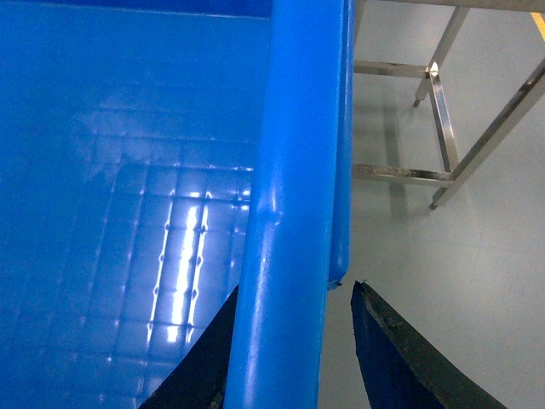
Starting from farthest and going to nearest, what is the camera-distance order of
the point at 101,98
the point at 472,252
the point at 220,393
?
the point at 472,252
the point at 101,98
the point at 220,393

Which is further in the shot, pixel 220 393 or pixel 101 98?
pixel 101 98

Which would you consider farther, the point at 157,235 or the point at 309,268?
the point at 157,235

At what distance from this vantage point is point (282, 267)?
0.069m

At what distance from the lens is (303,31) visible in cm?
7.8

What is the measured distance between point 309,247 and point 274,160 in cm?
2.0

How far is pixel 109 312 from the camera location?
0.214 metres

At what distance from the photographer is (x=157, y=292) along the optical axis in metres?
0.216

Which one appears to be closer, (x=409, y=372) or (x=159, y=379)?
(x=409, y=372)

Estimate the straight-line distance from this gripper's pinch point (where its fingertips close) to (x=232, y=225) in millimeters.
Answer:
132

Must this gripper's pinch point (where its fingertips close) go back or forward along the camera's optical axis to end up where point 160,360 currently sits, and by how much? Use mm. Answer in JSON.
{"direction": "forward", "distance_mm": 102}

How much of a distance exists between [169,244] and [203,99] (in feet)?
0.358

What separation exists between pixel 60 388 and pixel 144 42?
0.804ft

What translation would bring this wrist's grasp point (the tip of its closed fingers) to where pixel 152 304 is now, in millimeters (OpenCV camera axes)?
(-89, 36, 113)

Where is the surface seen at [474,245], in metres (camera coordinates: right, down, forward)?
(0.604, 0.106, 1.045)

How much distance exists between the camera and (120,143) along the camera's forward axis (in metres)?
0.244

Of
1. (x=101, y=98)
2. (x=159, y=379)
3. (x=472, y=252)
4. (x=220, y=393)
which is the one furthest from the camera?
(x=472, y=252)

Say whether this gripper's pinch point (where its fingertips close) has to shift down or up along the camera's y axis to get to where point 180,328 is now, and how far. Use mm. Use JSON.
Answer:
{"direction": "down", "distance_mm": 49}

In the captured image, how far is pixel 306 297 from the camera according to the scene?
71 millimetres

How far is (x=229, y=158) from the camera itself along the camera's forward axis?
0.783 ft

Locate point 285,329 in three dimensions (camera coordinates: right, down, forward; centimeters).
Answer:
(0.1, 2.3, 6.7)

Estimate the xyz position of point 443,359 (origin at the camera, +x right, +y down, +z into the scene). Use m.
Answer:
(0.035, 0.031, 0.071)

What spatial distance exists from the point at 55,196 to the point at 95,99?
77 mm

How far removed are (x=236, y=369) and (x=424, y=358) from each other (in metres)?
0.039

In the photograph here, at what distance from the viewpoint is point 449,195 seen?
103.6cm

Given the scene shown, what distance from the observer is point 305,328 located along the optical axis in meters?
0.070
